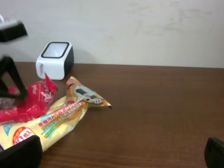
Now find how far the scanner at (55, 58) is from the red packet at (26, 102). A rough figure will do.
Close to 21 cm.
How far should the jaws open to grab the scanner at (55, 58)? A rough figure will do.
12 cm, roughly.
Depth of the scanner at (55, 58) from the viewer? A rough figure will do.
Somewhere near 50 cm.
